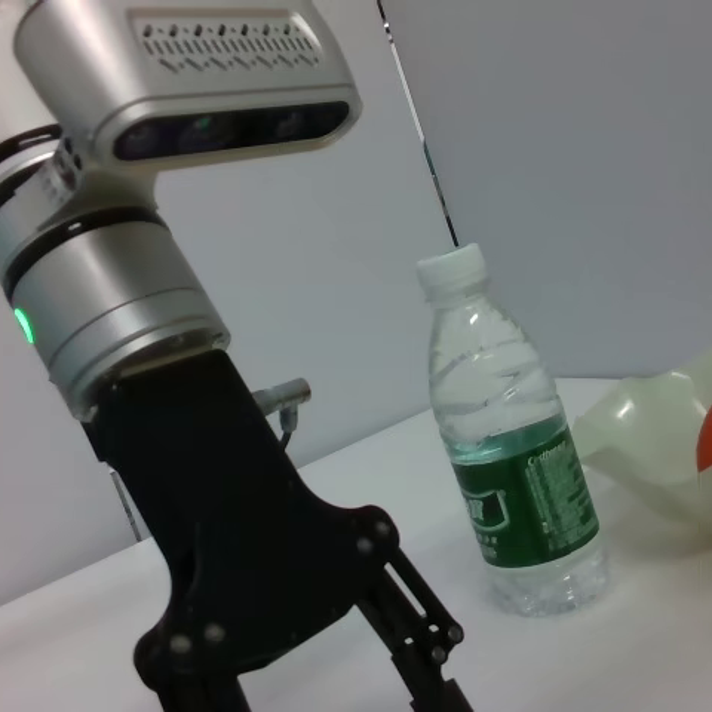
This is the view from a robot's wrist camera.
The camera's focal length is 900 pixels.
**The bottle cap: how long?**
Somewhere around 3.2 cm.

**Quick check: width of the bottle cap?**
Just about 1.8 cm.

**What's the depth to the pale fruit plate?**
54.3 cm, roughly.

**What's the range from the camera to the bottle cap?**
Depth: 41.5 cm.

